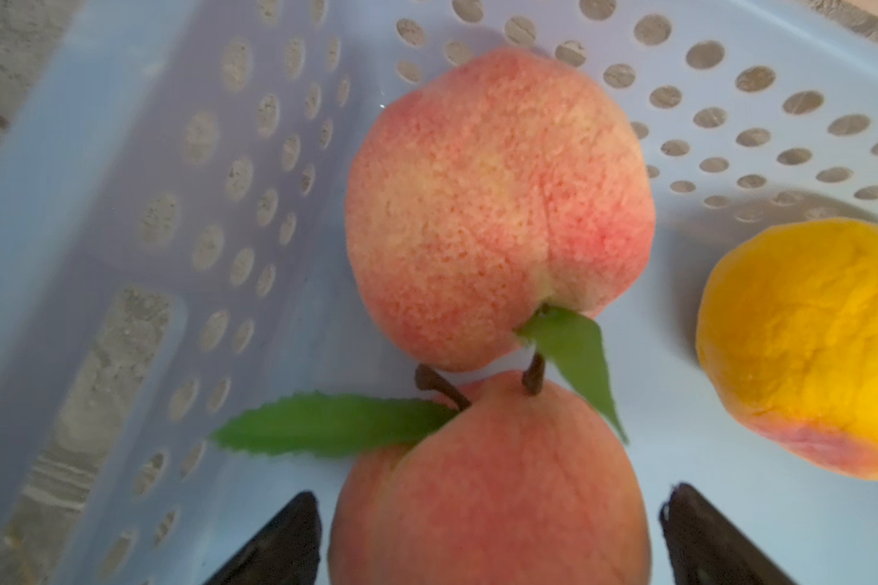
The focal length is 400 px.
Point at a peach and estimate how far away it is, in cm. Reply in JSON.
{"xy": [502, 214], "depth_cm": 7.6}
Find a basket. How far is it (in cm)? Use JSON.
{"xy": [256, 25], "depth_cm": 7.7}
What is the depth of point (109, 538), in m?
0.078
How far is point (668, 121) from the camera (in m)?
0.122
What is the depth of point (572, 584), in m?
0.067
